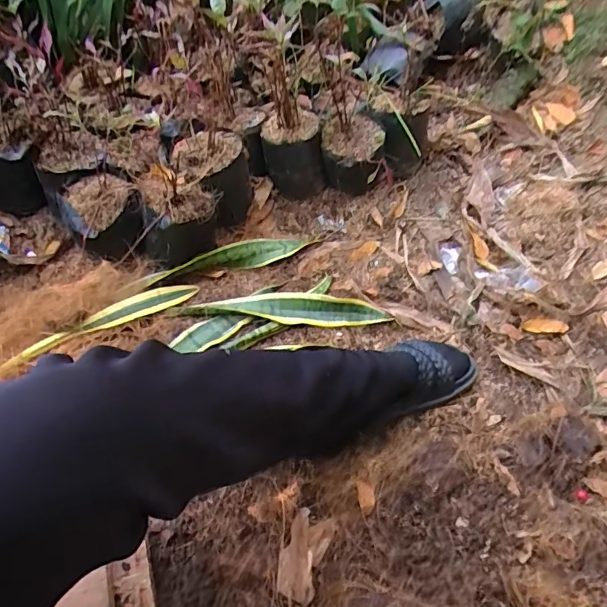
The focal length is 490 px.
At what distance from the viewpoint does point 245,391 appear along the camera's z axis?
404mm

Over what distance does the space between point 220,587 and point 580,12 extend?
115.3 centimetres

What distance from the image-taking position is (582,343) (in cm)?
69.1

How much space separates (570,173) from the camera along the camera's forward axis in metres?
0.854

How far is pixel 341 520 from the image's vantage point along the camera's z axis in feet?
1.826

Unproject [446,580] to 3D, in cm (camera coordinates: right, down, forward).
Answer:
(15.0, 29.0, 51.4)

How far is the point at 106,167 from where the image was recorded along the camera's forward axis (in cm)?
76.1

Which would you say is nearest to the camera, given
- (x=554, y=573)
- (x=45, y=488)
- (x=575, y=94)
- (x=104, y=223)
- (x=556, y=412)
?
(x=45, y=488)

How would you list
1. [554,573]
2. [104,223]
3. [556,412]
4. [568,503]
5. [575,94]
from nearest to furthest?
[554,573], [568,503], [556,412], [104,223], [575,94]

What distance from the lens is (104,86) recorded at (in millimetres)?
868

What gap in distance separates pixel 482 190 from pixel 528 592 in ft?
2.075

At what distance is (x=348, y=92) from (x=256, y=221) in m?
0.280

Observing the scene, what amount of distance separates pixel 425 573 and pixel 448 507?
0.235ft

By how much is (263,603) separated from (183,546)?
10.8cm

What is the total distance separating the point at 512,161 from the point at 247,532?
2.503ft

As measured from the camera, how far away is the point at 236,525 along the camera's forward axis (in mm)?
562

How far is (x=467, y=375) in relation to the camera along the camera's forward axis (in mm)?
674

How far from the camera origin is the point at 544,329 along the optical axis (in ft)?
2.316

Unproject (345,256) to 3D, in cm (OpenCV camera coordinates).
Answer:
(7.2, -8.1, 83.8)

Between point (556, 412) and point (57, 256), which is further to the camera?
point (57, 256)

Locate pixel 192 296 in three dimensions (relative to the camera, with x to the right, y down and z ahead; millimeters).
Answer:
(-171, -10, 757)

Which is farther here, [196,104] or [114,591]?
[196,104]

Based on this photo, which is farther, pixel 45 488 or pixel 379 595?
pixel 379 595
